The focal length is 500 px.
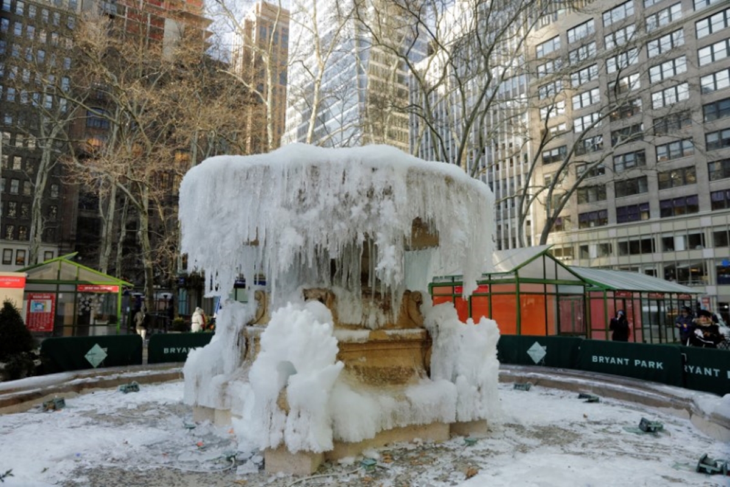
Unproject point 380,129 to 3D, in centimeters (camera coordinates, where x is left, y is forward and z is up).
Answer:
(-82, 2656, 602)

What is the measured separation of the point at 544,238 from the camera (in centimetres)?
2483

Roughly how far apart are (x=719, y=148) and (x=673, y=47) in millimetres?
23747

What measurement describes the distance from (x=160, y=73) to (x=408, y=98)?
46.1 feet

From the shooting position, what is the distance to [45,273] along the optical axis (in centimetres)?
1994

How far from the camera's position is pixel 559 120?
52875mm

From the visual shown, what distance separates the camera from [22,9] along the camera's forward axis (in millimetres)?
51406

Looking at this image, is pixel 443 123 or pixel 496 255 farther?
pixel 443 123

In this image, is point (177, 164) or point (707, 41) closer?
point (177, 164)

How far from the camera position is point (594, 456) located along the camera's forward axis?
223 inches

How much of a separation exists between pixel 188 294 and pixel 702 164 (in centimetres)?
4445

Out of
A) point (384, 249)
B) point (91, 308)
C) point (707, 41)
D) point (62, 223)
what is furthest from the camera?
point (62, 223)

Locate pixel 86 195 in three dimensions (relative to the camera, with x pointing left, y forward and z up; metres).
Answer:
(31.20, 56.12, 5.35)

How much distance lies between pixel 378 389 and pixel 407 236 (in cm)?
191

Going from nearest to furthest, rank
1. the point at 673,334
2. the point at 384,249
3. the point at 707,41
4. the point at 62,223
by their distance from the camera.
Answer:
the point at 384,249 < the point at 673,334 < the point at 707,41 < the point at 62,223

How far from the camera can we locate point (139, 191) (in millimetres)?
23609

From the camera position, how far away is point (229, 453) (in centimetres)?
545

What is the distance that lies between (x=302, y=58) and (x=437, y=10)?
7.43 m

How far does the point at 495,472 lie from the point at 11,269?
60159 mm

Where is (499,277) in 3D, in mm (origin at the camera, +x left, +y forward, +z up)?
(-5130, 19062, -1309)

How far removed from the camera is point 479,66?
22469mm

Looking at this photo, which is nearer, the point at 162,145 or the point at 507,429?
the point at 507,429

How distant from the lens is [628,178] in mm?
46812
